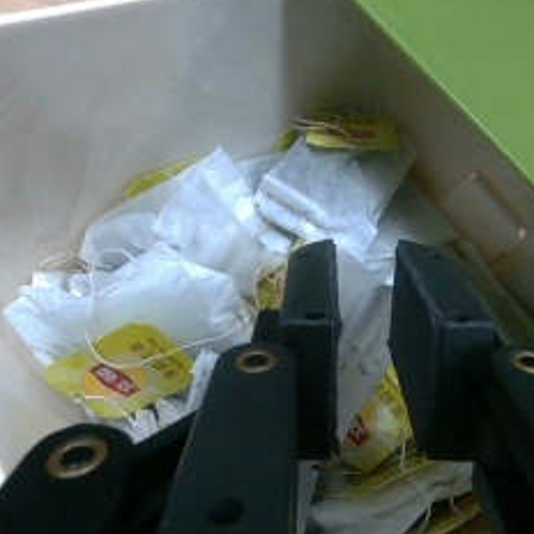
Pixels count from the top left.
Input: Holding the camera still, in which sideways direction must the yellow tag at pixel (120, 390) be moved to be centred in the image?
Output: right
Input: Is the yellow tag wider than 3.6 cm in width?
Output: no
